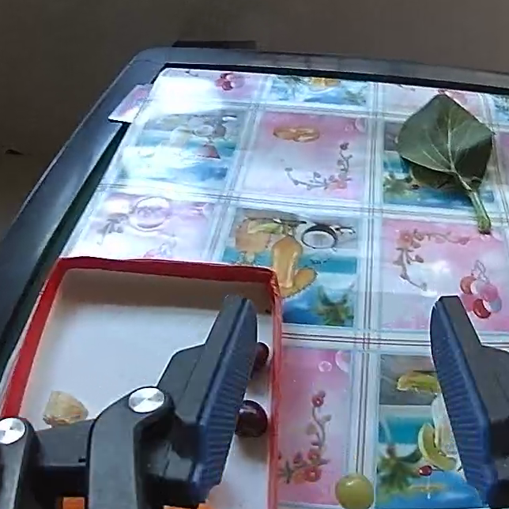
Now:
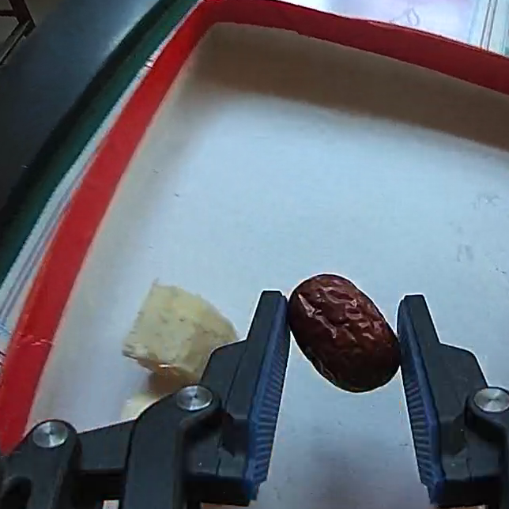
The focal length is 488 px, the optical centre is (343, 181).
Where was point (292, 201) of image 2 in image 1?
[111, 353]
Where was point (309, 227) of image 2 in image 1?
[118, 363]
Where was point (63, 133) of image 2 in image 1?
[7, 334]
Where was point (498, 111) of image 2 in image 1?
[208, 290]
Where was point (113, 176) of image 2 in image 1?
[32, 352]
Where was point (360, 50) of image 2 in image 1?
[135, 273]
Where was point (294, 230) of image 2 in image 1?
[112, 365]
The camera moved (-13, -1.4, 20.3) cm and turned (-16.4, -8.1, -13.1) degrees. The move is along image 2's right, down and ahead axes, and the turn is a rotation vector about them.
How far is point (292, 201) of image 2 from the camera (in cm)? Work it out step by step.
Match in image 1: (111, 353)
Lens distortion: too large to triangulate
Depth by eye ≈ 18.3 cm
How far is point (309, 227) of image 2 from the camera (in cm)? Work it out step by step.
Match in image 1: (118, 363)
Lens distortion: too large to triangulate
Depth by eye ≈ 17.8 cm
